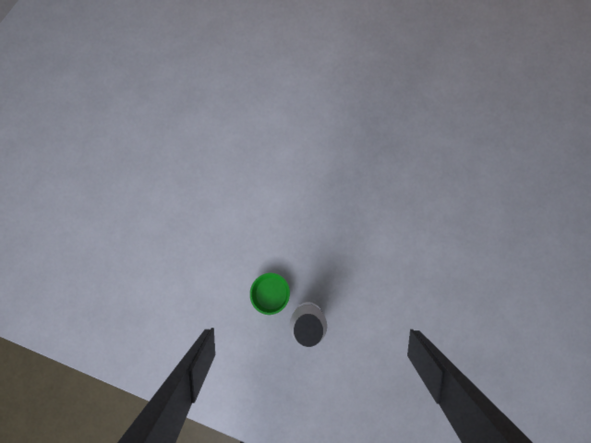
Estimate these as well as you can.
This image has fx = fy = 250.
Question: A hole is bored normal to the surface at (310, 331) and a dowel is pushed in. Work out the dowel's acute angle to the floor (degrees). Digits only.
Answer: 90

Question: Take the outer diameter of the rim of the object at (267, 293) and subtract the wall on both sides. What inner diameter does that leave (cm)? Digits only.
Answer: 5.3

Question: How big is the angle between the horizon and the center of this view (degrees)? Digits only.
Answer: 75

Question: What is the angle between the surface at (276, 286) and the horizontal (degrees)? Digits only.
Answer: 1

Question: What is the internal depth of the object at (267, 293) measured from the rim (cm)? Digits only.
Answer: 1.6

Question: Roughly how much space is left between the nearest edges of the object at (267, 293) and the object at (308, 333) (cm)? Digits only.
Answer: 1.4

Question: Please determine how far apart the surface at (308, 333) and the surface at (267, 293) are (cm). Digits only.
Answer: 13.7

